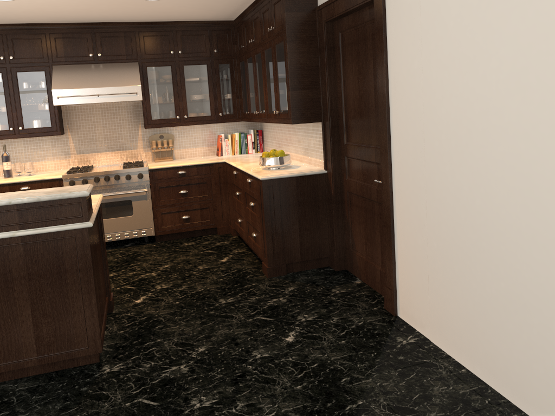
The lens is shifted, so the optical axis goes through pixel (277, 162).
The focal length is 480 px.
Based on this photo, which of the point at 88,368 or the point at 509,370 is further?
the point at 88,368

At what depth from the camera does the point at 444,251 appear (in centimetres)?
274

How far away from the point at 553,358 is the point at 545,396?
0.20 metres

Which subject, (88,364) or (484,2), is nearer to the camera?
(484,2)

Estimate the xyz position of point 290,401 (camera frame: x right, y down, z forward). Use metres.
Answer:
(0.07, 1.23, 2.46)

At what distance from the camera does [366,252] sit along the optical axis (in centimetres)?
392

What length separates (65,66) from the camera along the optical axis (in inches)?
213

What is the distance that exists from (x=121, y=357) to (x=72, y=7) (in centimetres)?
336

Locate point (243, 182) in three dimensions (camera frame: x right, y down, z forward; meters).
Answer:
(-0.35, 0.21, 4.93)

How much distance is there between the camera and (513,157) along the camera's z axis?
2168mm

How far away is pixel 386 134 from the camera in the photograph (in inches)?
126

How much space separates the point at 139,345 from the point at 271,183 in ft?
5.50

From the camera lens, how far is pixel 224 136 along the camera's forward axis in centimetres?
615

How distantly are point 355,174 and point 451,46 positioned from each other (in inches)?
65.0

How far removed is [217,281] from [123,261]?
4.33 ft

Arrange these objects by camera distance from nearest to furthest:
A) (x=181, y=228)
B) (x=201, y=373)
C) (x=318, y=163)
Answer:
(x=201, y=373) → (x=318, y=163) → (x=181, y=228)

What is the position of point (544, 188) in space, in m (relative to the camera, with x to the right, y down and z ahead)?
(1.13, 0.11, 2.02)

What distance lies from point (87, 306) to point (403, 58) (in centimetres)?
244

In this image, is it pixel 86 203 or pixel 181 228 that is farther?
pixel 181 228

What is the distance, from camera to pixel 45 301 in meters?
2.79

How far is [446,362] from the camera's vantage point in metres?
2.72

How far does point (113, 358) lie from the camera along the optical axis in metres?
3.01

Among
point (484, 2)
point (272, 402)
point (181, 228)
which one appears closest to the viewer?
point (484, 2)
